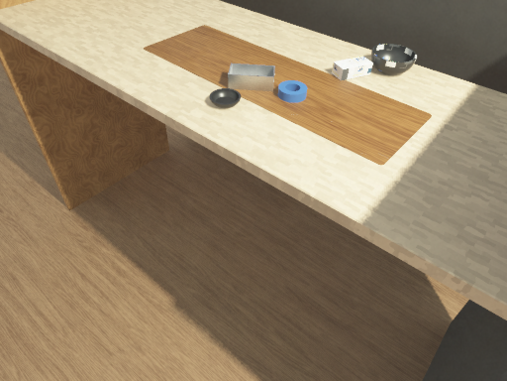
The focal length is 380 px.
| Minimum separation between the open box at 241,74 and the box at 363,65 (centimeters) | 14.2 |
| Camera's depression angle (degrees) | 44 |
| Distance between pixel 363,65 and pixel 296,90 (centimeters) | 18.0 |
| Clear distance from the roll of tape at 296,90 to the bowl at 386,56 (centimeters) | 19.6 |
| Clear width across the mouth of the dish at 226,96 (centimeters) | 5.6 |
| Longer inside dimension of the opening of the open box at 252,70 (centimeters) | 9.4 |
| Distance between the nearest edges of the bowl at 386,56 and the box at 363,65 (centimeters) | 0.8 |
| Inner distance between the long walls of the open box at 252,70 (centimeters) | 4.7 |
